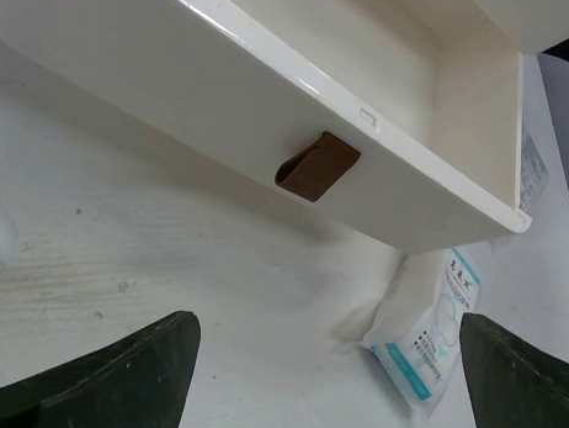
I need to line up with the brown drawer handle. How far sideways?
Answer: Left by 10mm.
